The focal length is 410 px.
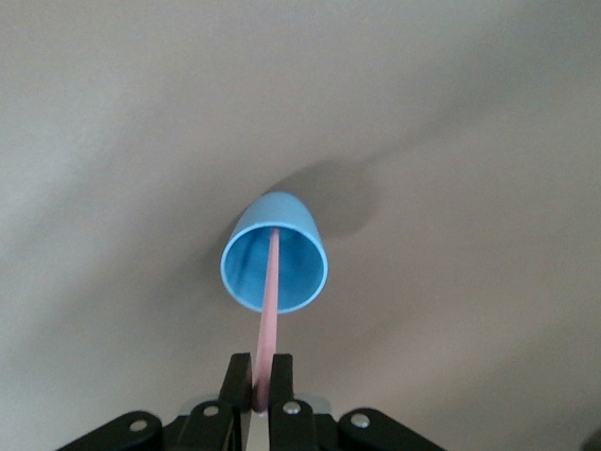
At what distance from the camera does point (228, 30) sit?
33.0cm

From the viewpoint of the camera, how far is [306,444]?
0.320 feet

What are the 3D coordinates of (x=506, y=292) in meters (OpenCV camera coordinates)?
(0.219, 0.071, 0.439)

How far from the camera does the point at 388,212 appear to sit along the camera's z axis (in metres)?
0.40

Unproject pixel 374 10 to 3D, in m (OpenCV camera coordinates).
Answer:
(0.059, -0.173, 0.327)

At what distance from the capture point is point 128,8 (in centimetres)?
32.1

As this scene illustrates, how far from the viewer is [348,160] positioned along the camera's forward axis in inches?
14.82

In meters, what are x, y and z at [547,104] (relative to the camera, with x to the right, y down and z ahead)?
(0.216, -0.106, 0.361)

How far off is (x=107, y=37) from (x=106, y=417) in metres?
0.43

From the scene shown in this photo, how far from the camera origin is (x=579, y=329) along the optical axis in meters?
0.46

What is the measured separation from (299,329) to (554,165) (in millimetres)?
299

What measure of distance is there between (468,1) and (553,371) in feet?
1.36

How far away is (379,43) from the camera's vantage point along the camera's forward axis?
338mm

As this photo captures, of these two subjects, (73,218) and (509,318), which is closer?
(73,218)

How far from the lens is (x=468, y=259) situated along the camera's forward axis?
422 millimetres

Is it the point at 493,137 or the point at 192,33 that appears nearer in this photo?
the point at 192,33

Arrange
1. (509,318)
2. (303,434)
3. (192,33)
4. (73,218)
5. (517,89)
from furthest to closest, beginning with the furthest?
(509,318), (73,218), (517,89), (192,33), (303,434)

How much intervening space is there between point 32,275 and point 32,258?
21mm

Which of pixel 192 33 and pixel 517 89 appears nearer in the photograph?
pixel 192 33

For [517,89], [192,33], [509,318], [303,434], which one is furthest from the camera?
[509,318]

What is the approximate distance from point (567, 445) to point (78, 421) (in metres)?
0.62

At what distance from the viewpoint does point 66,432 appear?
503mm

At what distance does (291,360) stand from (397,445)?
5.8cm
